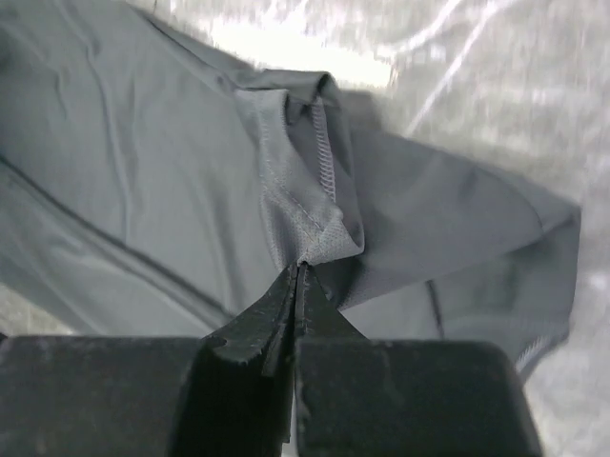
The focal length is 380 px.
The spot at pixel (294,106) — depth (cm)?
20.1 centimeters from the camera.
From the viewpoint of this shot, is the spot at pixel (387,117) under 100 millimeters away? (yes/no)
no
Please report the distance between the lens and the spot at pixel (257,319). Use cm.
Roughly 9.0 centimeters from the viewpoint.
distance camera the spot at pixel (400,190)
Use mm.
That's 221 millimeters.
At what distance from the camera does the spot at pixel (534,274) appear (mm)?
It's about 216 millimeters away.
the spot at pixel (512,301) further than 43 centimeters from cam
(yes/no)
no
